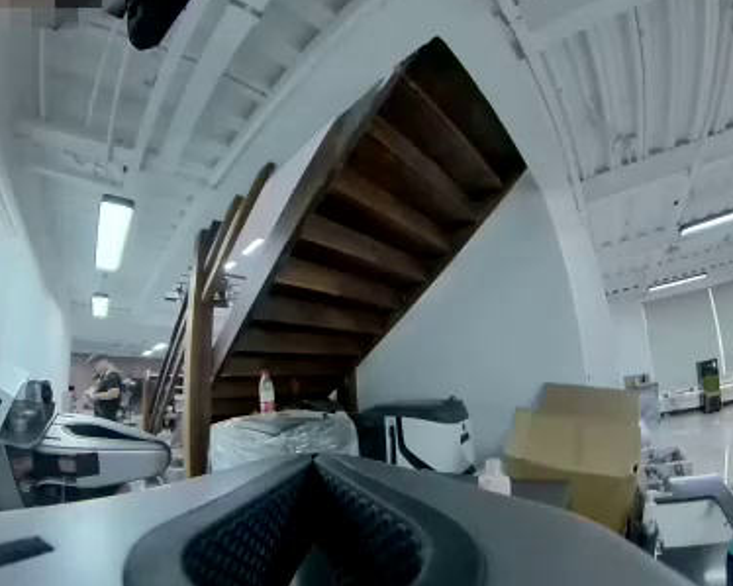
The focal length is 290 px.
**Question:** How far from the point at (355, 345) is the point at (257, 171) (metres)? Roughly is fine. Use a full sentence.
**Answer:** Between the point at (257, 171) and the point at (355, 345), the distance is 1.5 m.

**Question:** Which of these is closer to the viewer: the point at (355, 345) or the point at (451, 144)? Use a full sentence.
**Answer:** Looking at the point at (355, 345) and the point at (451, 144), the camera sits closer to the point at (451, 144).

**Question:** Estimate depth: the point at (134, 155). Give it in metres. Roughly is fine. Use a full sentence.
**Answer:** Looking through the camera, the point at (134, 155) is about 1.1 m away.

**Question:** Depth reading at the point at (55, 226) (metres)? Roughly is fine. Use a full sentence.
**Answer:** The distance between the lens and the point at (55, 226) is 1.6 m.

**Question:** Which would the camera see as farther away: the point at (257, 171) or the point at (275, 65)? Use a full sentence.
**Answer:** Of the pair the point at (257, 171) and the point at (275, 65), the one farther out is the point at (257, 171).

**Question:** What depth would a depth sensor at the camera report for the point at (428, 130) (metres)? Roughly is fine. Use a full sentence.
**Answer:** From the lens, the point at (428, 130) is about 1.3 m away.

